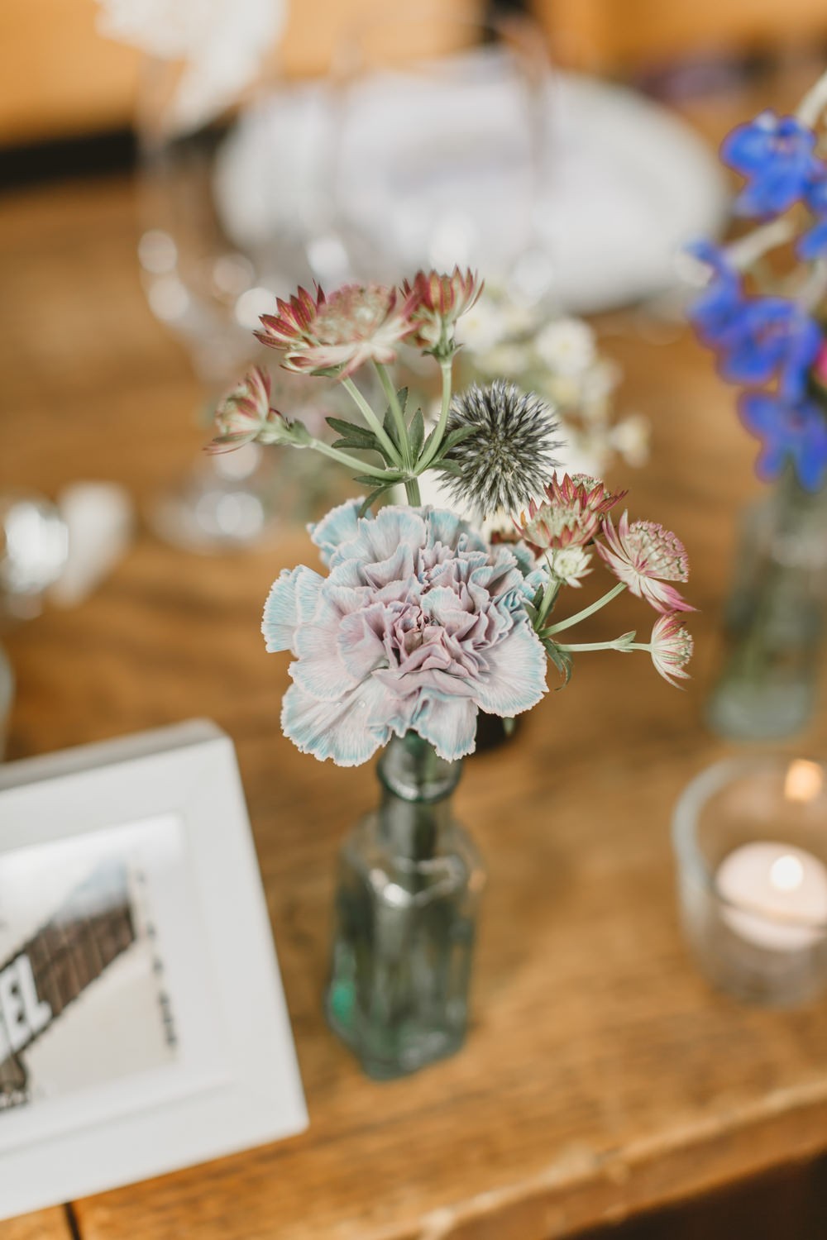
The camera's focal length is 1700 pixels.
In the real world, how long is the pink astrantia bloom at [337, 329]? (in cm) 3.4 centimetres.
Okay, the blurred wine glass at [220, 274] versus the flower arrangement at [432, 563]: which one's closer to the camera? The flower arrangement.
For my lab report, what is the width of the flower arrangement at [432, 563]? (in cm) 10.4 centimetres.
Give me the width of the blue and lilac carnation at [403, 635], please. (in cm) 6.0 centimetres.
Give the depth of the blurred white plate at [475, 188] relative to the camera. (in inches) 34.7 inches.
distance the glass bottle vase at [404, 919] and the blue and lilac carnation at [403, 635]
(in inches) 5.8 inches.
